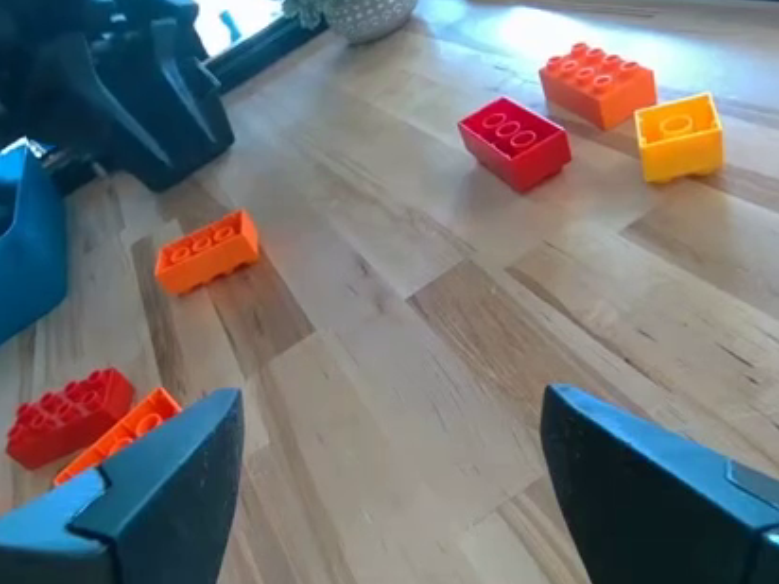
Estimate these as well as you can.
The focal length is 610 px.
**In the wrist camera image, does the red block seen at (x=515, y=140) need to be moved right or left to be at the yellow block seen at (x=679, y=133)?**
Right.

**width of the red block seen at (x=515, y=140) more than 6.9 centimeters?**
No.

